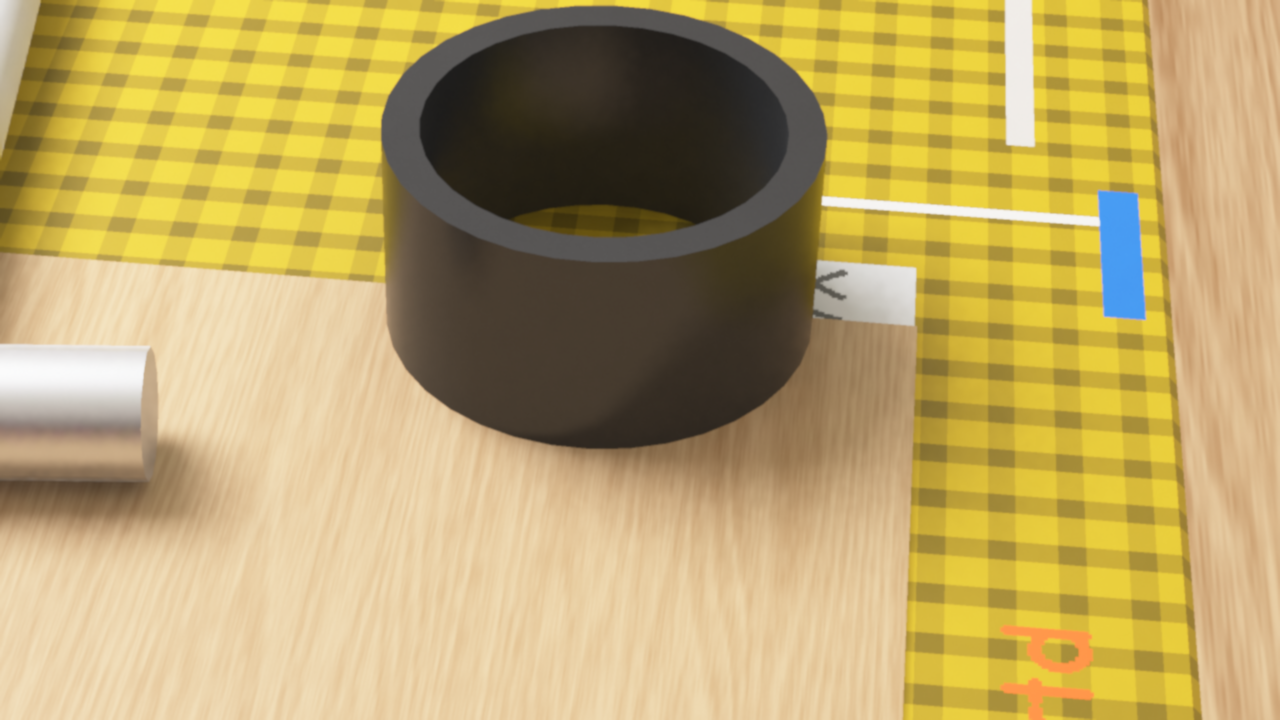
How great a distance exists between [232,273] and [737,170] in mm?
112

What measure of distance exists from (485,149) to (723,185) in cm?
5.3

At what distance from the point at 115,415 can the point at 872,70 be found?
0.742 feet

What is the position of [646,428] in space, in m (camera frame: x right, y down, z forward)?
(0.001, 0.014, 0.620)

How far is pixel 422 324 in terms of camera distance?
2.047 ft

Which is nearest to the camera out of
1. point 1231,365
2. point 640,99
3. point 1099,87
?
point 640,99

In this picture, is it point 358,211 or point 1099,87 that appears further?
point 1099,87

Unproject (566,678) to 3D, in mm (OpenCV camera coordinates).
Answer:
(-14, 60, 571)

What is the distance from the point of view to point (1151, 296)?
668mm

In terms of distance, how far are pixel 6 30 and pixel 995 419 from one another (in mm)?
244

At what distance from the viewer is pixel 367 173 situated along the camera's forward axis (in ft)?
2.280

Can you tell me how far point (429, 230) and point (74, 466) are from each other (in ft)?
0.274

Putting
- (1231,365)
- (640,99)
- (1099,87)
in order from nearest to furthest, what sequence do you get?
(640,99) → (1099,87) → (1231,365)

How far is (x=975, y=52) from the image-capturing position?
2.431 ft

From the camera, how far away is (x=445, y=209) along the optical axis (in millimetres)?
603

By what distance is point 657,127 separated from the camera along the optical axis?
67.1cm

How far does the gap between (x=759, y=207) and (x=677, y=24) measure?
6.8cm

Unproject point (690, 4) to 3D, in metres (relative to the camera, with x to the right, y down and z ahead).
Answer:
(0.012, -0.088, 0.754)

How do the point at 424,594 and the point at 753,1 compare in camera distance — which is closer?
the point at 424,594

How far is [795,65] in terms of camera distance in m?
0.734

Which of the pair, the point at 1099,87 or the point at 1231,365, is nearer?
the point at 1099,87

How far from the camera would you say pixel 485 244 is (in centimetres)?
59.6

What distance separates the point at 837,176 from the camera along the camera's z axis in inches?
27.53
